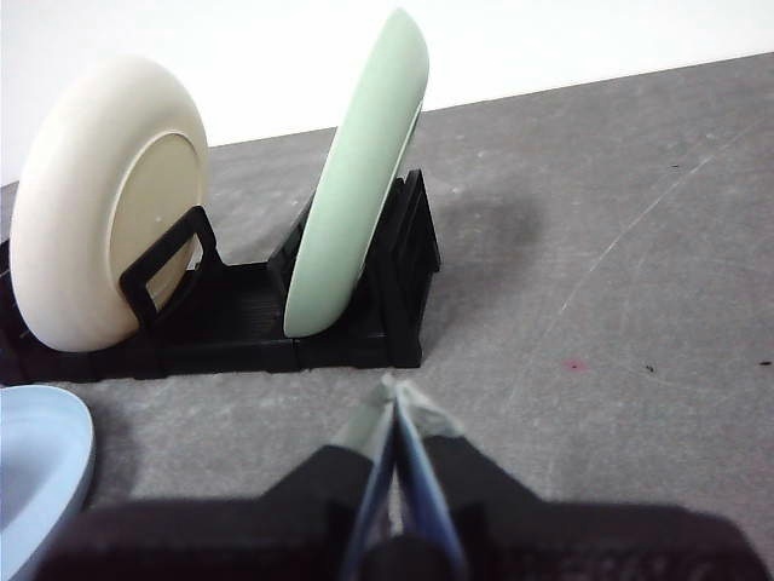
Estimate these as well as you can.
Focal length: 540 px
Looking at this photo, what's the depth of the plate at (x=114, y=170) in centimeters? A rough figure will do. Tell me briefly.
Looks like 30 centimeters.
Sanity check: how long is the plate at (x=114, y=170) really in centimeters? A rough figure will do. Answer in a sentence.
It's about 17 centimeters long.
